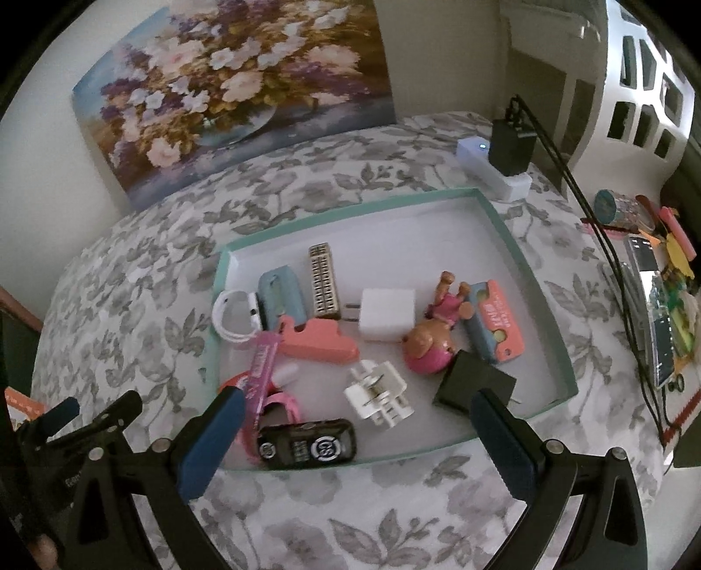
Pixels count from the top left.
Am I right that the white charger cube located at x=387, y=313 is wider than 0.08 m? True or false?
False.
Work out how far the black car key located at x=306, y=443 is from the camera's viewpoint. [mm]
160 mm.
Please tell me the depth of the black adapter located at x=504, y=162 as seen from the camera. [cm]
24.7 cm.
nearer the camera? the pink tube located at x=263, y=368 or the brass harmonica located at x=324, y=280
The pink tube.
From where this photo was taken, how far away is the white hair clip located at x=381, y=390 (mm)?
163 mm.
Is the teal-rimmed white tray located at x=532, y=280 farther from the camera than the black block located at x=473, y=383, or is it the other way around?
The teal-rimmed white tray.
